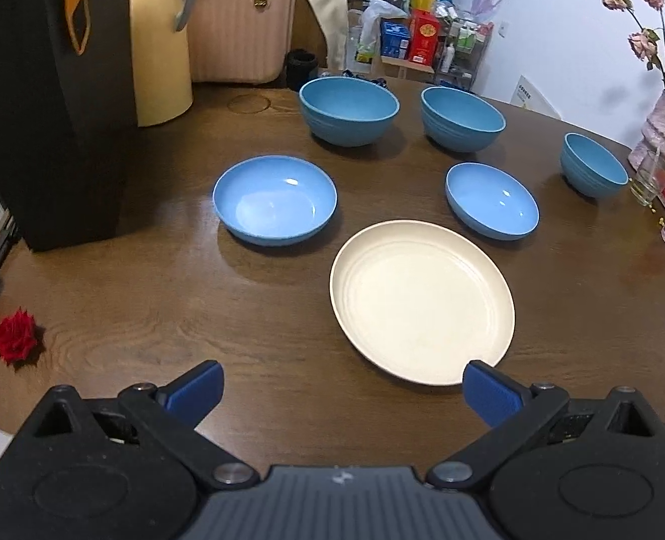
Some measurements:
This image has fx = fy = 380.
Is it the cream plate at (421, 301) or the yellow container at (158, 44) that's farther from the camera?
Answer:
The yellow container is further away.
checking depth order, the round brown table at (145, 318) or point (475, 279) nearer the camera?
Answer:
I'd say the round brown table at (145, 318).
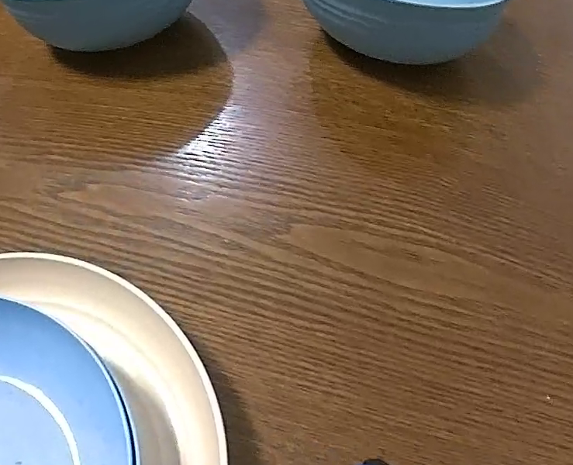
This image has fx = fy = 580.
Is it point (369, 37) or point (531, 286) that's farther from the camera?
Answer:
Point (369, 37) is further away.
